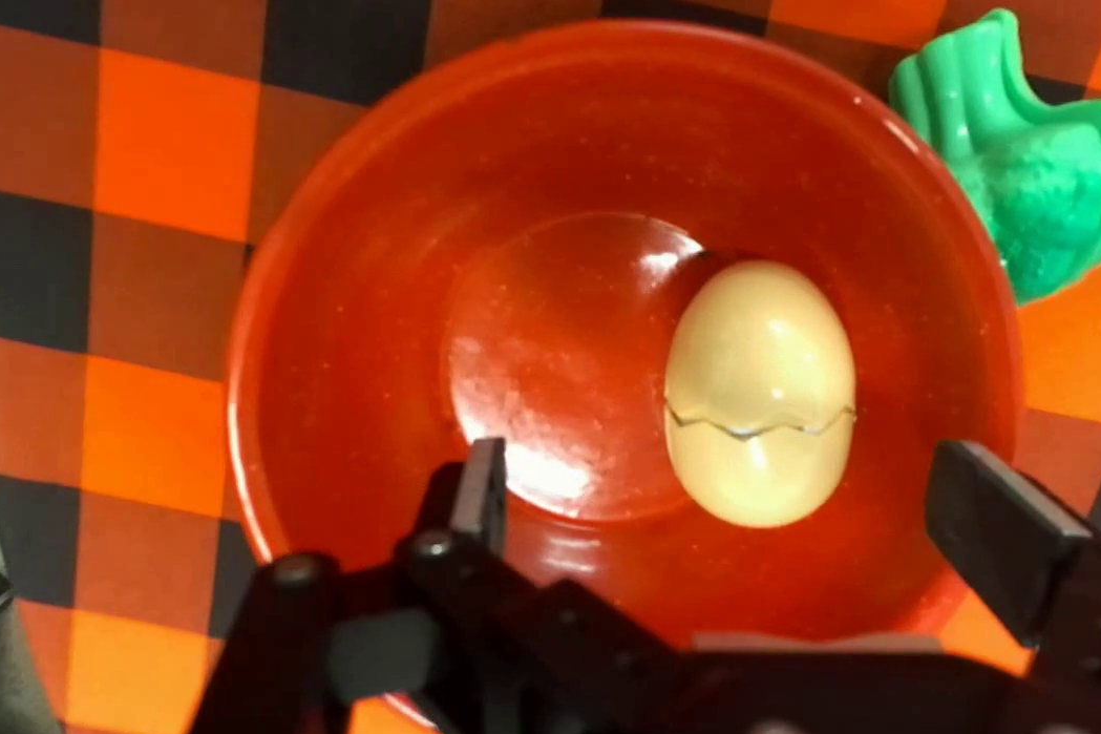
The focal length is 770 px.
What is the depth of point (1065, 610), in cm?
9.5
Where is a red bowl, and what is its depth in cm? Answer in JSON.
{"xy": [368, 315], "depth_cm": 18.3}
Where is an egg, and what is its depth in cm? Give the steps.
Location: (760, 358)
Edge pixels: (759, 260), (759, 527)
Span in the image = 527 - 260 = 267 px
Physical span ≈ 6.2 cm
Depth = focal length * physical span / span in the image = 770 * 6.2 / 267 = 17.9 cm
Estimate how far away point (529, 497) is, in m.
0.223
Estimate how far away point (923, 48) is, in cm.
17.2
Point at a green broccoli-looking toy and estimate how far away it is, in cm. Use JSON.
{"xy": [1035, 200], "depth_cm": 15.0}
